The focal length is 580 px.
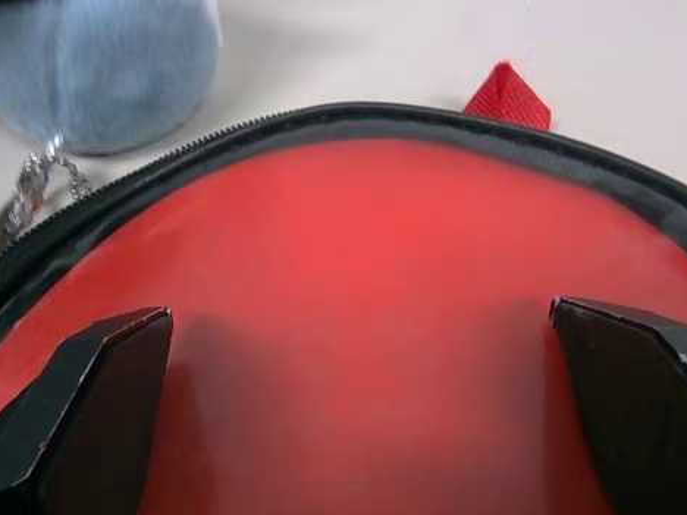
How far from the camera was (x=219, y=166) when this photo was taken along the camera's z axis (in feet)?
0.403

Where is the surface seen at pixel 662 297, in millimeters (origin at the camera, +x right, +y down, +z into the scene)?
(58, 7, 110)

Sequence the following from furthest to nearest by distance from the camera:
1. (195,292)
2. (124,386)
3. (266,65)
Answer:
(266,65) → (195,292) → (124,386)

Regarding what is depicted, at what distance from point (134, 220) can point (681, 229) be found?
108 mm

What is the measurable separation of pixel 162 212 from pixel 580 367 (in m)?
0.081

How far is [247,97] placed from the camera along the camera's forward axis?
0.552 ft

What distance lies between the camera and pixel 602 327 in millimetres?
89

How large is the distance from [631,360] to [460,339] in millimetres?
28

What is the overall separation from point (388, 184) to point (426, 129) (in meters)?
0.020

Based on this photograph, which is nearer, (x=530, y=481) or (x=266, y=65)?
(x=530, y=481)

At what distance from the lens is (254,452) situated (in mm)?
91

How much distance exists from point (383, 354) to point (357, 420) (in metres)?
0.012

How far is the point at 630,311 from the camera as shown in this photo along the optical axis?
0.089 m

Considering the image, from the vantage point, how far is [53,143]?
144 mm

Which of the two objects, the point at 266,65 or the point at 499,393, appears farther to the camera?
the point at 266,65

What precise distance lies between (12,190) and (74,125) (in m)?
0.024

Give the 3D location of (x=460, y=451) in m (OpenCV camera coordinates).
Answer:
(0.018, 0.030, 0.092)

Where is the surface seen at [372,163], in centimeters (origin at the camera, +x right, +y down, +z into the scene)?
(0.6, -2.0, 12.4)

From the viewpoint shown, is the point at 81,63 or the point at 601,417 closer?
the point at 601,417

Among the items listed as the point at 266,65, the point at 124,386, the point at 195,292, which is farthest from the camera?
the point at 266,65

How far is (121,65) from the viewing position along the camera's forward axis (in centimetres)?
13.4

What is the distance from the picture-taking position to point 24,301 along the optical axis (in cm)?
10.5

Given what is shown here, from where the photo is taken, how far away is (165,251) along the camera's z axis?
110 mm
